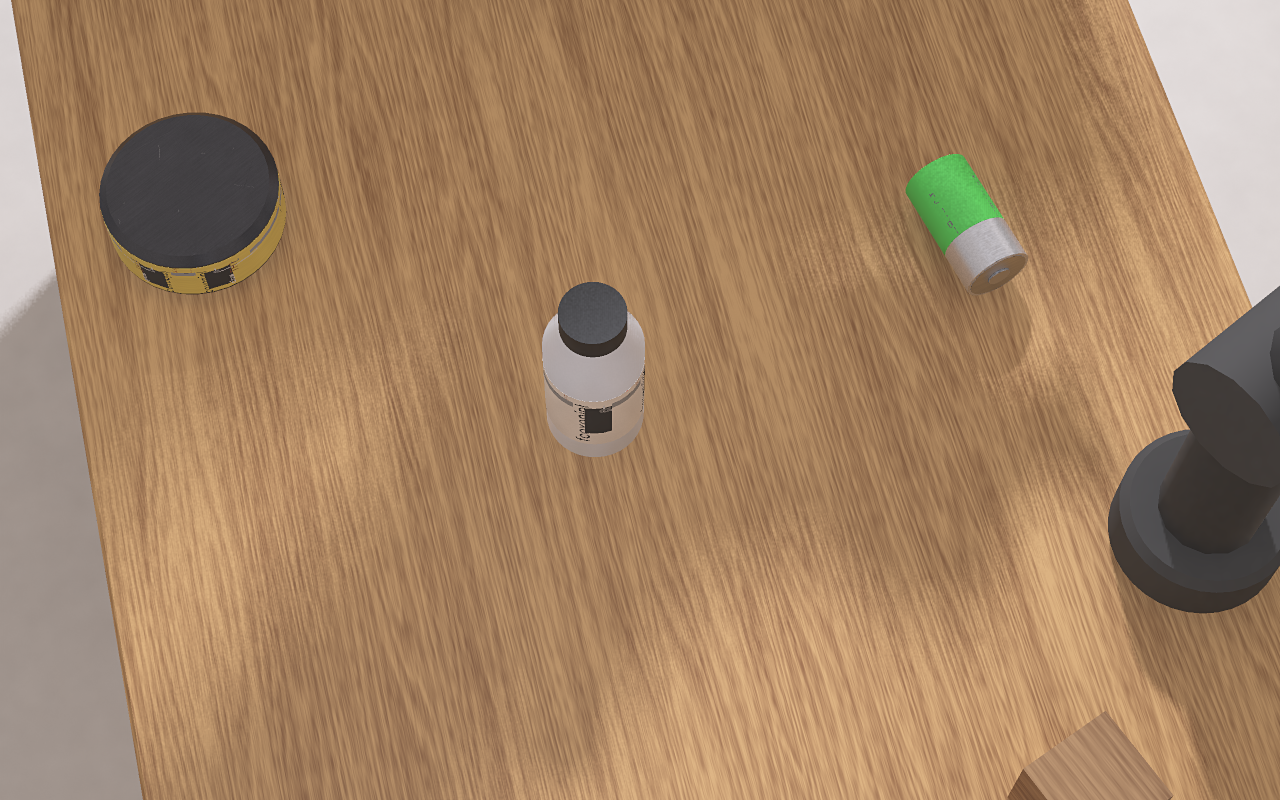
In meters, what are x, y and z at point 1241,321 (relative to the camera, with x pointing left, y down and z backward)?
(-0.235, -0.031, -0.914)

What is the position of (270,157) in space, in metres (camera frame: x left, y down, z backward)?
(0.176, -0.116, -1.117)

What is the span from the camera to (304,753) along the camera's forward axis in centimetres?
102.8

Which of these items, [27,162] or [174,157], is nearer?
[174,157]

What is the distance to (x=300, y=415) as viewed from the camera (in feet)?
3.596

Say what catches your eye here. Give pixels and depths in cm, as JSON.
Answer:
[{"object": "battery", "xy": [966, 224], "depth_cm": 110.5}]

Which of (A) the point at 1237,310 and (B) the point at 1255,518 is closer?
(B) the point at 1255,518

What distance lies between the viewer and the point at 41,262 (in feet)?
6.110

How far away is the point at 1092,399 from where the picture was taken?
1103 mm

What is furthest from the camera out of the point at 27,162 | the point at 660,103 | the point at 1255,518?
the point at 27,162

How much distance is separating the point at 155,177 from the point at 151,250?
39mm

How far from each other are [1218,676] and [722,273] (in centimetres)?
29.8

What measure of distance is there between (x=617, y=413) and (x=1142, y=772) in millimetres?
276

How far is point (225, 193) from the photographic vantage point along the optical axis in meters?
1.106

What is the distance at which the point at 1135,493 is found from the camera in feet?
3.427

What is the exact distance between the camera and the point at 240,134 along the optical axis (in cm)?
112.0

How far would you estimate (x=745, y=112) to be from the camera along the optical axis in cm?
116.8

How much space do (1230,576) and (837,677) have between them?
0.178 meters
